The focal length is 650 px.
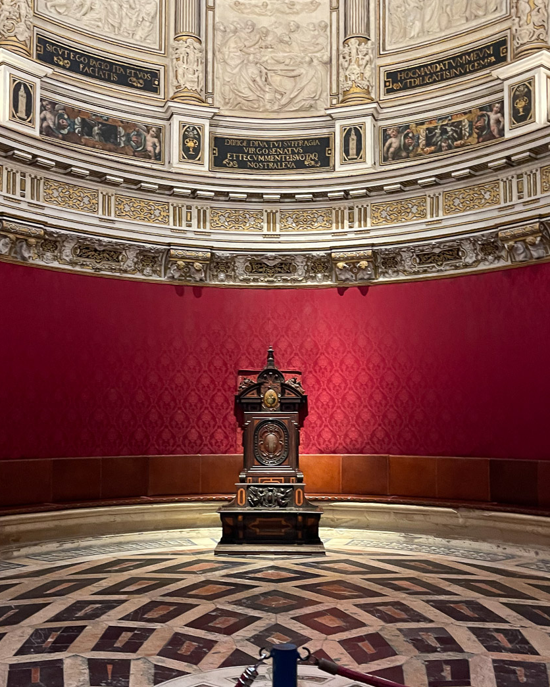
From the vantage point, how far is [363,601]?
5642mm

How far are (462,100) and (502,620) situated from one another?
24.4 feet

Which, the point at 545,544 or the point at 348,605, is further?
the point at 545,544

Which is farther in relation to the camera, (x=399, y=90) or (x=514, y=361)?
(x=399, y=90)

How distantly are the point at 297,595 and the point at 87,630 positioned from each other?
193 cm

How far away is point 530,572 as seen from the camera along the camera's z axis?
6865mm

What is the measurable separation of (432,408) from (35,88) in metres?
7.16

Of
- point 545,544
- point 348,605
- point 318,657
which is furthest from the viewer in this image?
point 545,544

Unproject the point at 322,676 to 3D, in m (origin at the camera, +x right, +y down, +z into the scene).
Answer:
(0.30, 2.13, 4.04)

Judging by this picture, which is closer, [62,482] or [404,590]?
[404,590]

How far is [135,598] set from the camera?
18.9ft

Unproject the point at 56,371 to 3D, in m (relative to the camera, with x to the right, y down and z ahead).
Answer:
(-2.98, 0.39, 8.83)

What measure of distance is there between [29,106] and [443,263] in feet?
20.4

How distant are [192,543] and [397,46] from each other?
821 cm

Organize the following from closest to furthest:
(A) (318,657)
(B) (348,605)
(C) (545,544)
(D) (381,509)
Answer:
(A) (318,657) → (B) (348,605) → (C) (545,544) → (D) (381,509)

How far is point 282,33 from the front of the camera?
11.0m

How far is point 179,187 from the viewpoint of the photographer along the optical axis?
995cm

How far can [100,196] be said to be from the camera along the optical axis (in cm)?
949

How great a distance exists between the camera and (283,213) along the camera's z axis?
1038cm

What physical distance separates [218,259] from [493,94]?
15.3 ft

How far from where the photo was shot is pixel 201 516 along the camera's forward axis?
30.2ft

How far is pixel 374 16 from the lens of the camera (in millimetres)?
10601

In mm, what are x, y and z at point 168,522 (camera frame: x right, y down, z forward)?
(-1509, 2546, 9084)
